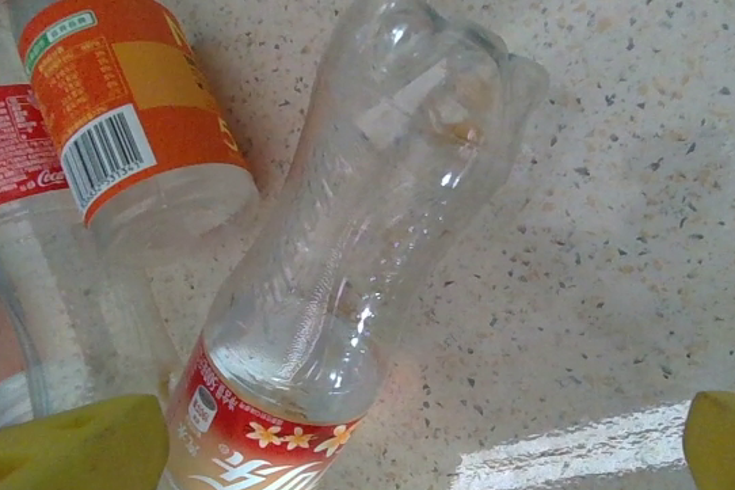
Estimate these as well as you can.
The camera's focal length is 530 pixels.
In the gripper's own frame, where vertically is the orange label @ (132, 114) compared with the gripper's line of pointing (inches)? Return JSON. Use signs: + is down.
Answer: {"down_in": -1.1}
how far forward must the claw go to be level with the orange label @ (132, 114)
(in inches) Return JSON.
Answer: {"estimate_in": 4.0}
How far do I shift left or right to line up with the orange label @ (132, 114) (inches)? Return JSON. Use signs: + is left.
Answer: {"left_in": 3.7}
